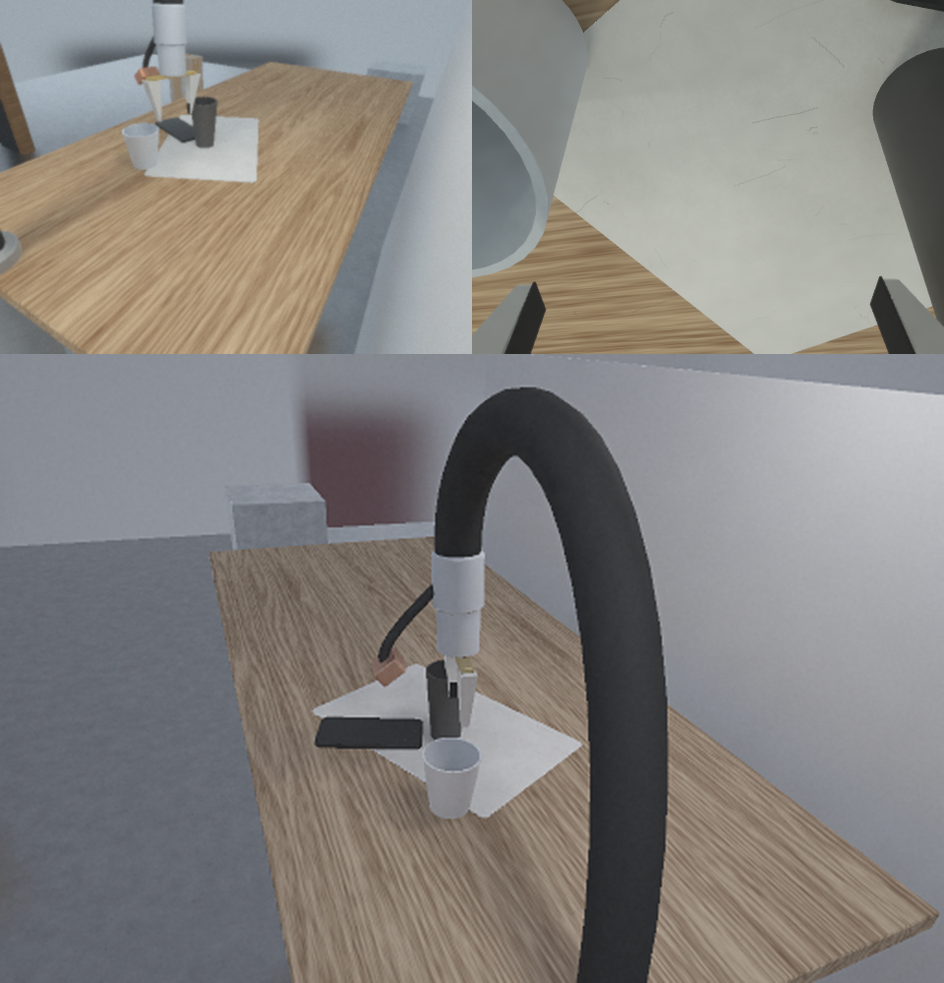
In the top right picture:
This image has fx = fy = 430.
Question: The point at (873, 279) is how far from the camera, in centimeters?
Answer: 24.7 cm.

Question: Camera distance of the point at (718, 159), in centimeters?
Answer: 19.8 cm.

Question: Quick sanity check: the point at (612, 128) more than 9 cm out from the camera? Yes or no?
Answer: Yes.

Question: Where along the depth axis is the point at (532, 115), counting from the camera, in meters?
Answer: 0.102 m.

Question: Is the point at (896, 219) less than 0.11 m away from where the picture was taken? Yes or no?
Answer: No.

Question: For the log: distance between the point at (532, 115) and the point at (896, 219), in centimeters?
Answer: 18.3 cm.

